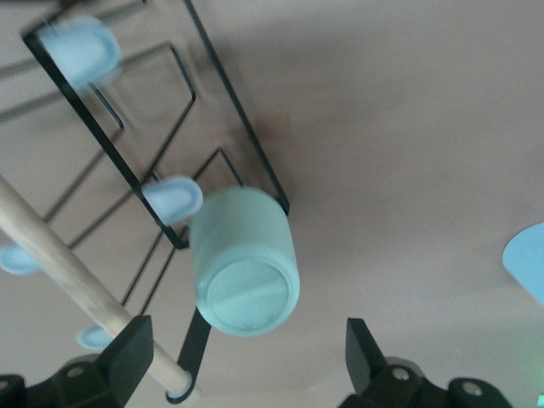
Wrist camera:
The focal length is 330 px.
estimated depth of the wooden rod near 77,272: 15.4 cm
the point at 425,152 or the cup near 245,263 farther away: The point at 425,152
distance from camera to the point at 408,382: 10.0 cm
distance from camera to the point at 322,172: 30.5 cm
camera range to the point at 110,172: 31.7 cm
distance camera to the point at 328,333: 42.7 cm
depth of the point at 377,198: 31.6 cm
